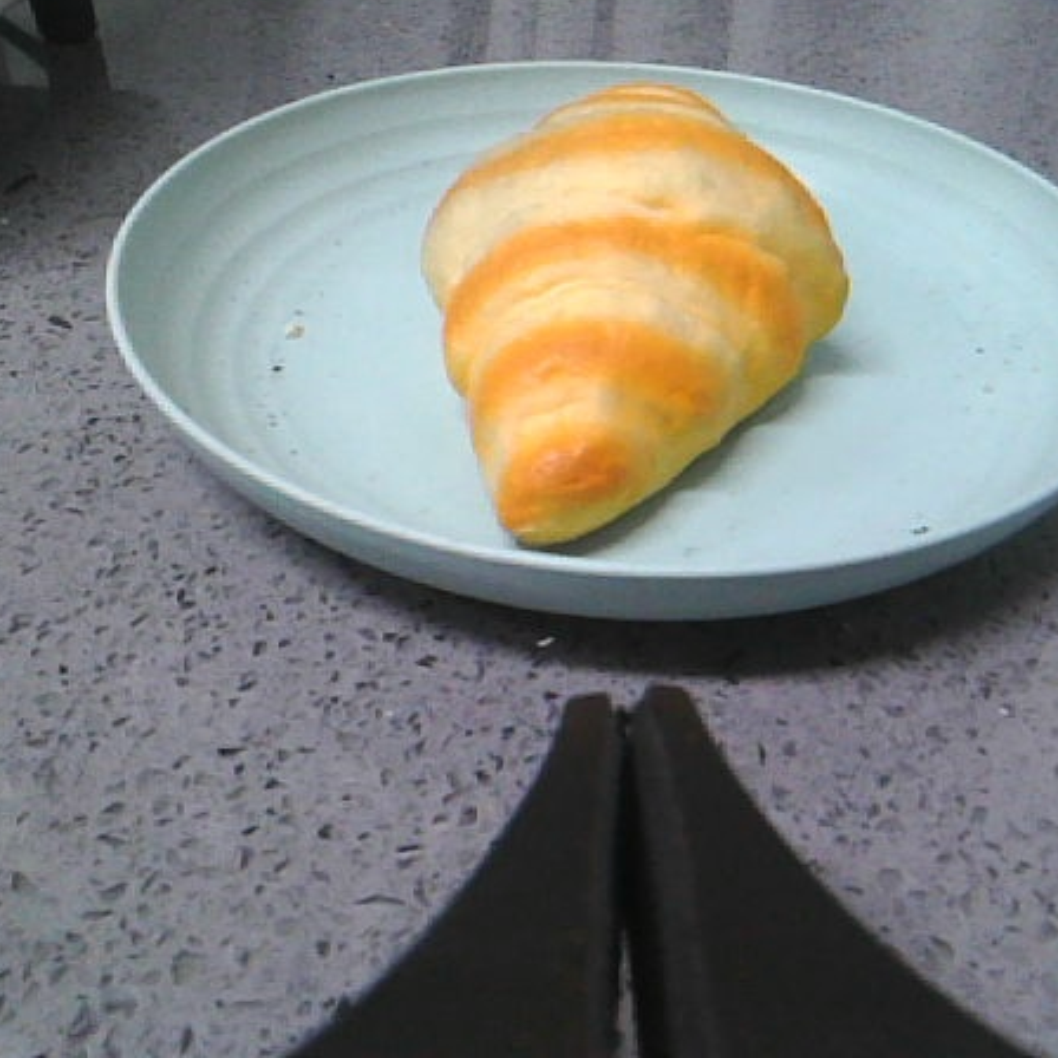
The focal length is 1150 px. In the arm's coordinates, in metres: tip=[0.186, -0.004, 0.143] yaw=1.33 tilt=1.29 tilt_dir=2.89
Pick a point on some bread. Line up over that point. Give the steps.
Bread: pixel (622, 305)
Where the gripper would land: (633, 986)
Offset right in the image ≈ -0.001 m
Offset up in the image ≈ 0.099 m
Image right, in the arm's axes = (cos(yaw), sin(yaw)) = (cos(1.33), sin(1.33)) = (0.238, 0.971)
Image up, in the arm's axes = (-sin(yaw), cos(yaw)) = (-0.971, 0.238)
Move = offset right × image right + offset up × image up = -0.001 × (0.238, 0.971) + 0.099 × (-0.971, 0.238) = (-0.096, 0.023) m
Target = tip + move = (0.186, -0.004) + (-0.096, 0.023) = (0.090, 0.019) m
Distance to move = √((-0.096)² + 0.023²) = 0.099 m
Already lined up (within 0.02 m)? 0.099 ≥ 0.02, so no
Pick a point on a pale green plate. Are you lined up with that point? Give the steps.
Pale green plate: pixel (981, 430)
Where the gripper would land: (633, 986)
Offset right in the image ≈ 0.071 m
Offset up in the image ≈ 0.112 m
Image right, in the arm's axes = (cos(yaw), sin(yaw)) = (cos(1.33), sin(1.33)) = (0.238, 0.971)
Image up, in the arm's axes = (-sin(yaw), cos(yaw)) = (-0.971, 0.238)
Move = offset right × image right + offset up × image up = 0.071 × (0.238, 0.971) + 0.112 × (-0.971, 0.238) = (-0.092, 0.096) m
Target = tip + move = (0.186, -0.004) + (-0.092, 0.096) = (0.094, 0.092) m
Distance to move = √((-0.092)² + 0.096²) = 0.133 m
Lined up (within 0.02 m)? 0.133 ≥ 0.02, so no
